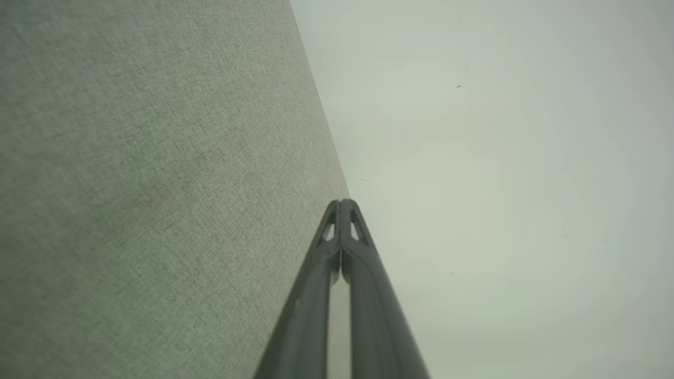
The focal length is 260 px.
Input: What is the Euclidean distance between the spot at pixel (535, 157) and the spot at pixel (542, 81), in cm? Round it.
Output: About 14 cm.
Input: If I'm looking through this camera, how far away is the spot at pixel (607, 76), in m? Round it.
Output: Approximately 0.39 m.
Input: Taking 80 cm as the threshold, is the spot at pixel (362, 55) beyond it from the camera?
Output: No.
